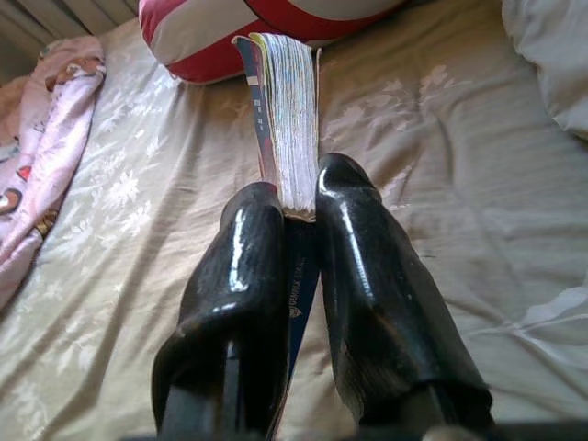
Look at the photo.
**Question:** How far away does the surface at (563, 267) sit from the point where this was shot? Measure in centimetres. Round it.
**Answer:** 28 cm.

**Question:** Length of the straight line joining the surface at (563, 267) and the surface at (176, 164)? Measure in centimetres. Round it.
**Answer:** 53 cm.

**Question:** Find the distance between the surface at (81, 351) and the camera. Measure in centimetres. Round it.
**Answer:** 45 cm.

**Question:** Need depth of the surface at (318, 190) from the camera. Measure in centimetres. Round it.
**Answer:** 8 cm.

